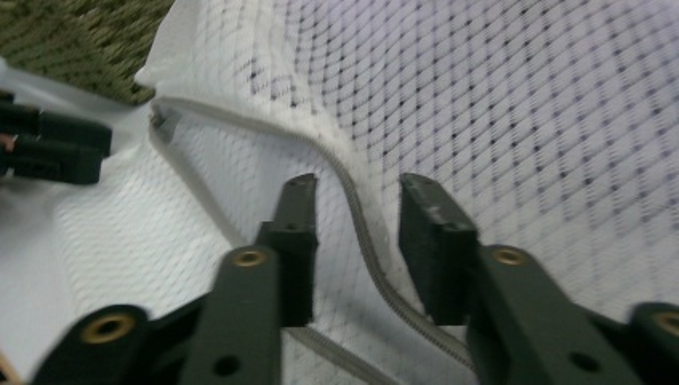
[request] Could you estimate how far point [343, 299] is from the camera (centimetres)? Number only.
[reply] 12.6
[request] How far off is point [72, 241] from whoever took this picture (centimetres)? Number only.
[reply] 19.2
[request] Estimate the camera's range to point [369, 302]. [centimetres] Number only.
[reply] 11.8
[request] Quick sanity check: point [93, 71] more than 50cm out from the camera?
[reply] no
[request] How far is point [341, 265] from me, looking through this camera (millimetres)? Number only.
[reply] 134
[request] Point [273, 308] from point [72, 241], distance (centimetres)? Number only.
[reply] 19.2
